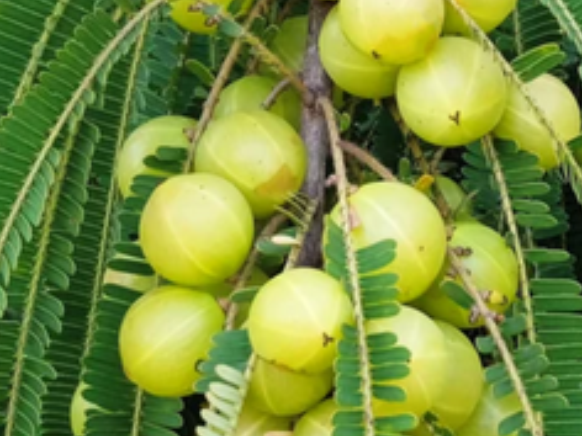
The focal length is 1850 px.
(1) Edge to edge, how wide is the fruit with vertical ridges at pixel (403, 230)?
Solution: That'd be about 2.9 cm.
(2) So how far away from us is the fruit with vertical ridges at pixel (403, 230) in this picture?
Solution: Around 44.7 cm.
